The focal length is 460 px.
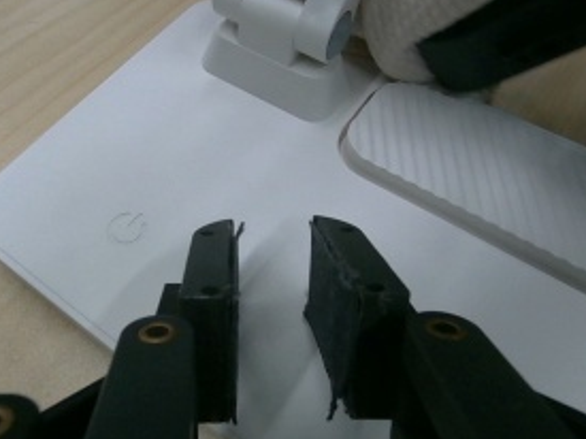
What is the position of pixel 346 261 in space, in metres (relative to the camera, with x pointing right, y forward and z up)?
(0.009, 0.080, -0.007)

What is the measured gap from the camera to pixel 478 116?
0.14 m

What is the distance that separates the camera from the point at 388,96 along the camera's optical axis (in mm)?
144

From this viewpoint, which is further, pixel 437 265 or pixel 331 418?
pixel 437 265

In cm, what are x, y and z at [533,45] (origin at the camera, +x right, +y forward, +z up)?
(6.0, 12.4, 4.4)

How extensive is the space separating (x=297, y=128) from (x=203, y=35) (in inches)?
2.02

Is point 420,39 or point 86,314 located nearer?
point 86,314

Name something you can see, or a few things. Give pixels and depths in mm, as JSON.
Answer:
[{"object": "power symbol", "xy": [131, 226], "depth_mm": 120}]

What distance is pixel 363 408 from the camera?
75mm

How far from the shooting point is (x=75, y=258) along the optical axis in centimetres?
11.4

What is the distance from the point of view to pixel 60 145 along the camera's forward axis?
0.13 metres

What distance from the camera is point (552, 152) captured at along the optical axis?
0.14 m

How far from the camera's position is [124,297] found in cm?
11.0

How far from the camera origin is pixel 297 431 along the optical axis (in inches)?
3.87

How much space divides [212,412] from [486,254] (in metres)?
0.08

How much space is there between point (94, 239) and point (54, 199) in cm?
1.9

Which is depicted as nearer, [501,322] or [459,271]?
[501,322]
